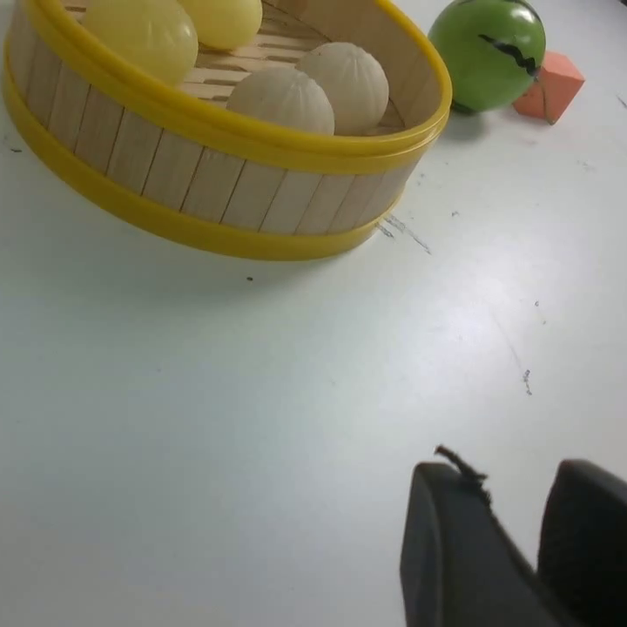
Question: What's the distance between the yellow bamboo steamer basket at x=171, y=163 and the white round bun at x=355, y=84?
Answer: Estimated: 11.9 centimetres.

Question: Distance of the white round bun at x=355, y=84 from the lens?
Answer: I'd say 39.1 centimetres.

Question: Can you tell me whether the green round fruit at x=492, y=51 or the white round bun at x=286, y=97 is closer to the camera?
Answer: The nearer one is the white round bun.

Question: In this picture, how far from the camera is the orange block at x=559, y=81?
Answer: Maybe 54.9 centimetres.

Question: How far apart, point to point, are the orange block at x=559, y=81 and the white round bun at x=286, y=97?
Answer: About 29.7 centimetres.

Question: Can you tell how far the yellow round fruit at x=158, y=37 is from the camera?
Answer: 35.8 centimetres, roughly.

